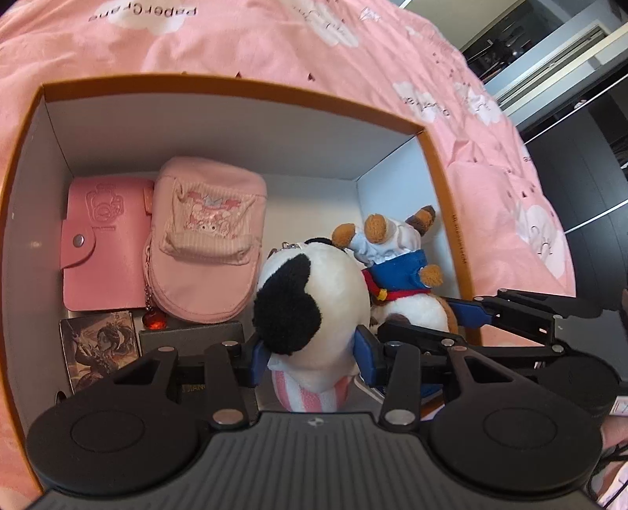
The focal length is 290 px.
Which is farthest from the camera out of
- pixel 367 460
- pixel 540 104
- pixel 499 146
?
pixel 540 104

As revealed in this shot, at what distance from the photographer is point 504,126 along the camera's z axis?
691mm

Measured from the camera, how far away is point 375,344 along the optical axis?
0.387ft

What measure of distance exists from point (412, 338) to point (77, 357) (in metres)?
0.218

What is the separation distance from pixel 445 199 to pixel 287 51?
0.296 m

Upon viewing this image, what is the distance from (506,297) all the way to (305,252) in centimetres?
15.1

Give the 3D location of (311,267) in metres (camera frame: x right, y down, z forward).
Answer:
(-0.001, 0.003, 0.140)

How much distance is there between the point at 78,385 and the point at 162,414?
0.157 meters

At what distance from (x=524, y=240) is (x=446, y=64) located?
2.423ft

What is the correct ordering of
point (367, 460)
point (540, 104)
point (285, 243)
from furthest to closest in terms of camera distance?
1. point (540, 104)
2. point (285, 243)
3. point (367, 460)

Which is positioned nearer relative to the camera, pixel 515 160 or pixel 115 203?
pixel 115 203

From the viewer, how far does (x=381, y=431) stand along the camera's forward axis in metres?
0.055

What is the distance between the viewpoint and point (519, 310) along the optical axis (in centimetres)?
15.4

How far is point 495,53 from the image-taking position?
288.5 cm

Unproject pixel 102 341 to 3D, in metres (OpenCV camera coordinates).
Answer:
(-0.143, 0.054, 0.154)

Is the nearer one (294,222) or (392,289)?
(392,289)

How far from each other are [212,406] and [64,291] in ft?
0.569

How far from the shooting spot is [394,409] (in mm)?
63

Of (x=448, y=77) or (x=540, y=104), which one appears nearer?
(x=448, y=77)

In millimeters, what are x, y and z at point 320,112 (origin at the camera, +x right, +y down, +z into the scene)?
(5, -108, 193)

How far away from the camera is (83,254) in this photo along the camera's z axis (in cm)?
16.0

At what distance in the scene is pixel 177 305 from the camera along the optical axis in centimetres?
17.8

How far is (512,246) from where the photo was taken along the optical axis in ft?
1.153
